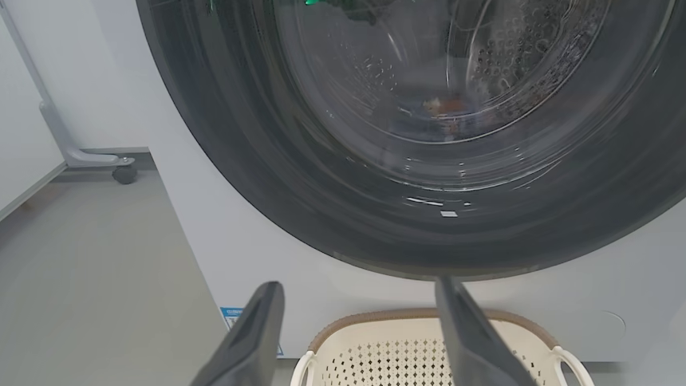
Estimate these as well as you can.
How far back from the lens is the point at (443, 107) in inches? 14.1 inches
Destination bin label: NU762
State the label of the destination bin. NU762
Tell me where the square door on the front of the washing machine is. The door is round, not square; it's at the top.
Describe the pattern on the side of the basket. Rows of small holes
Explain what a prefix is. A prefix is a group of letters added to the start of a word to change its meaning, like "re-" in "rewrite".
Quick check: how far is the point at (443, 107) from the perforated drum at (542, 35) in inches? 3.7 inches
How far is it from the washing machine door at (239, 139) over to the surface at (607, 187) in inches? 12.2 inches
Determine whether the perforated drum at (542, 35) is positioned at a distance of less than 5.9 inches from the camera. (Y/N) N
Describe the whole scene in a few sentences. The camera looks at the front of a white washing machine with a big, dark-rimmed round door. A cream basket sits below it between two dark gripper fingers. To the left there is a pale floor and a white panel or stand with a caster wheel.
